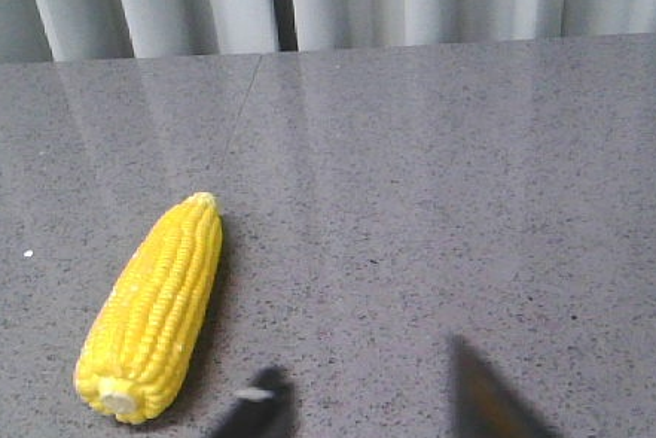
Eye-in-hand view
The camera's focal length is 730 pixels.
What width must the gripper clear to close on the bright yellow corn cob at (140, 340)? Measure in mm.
48 mm

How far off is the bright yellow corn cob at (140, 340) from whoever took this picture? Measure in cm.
35.0 cm

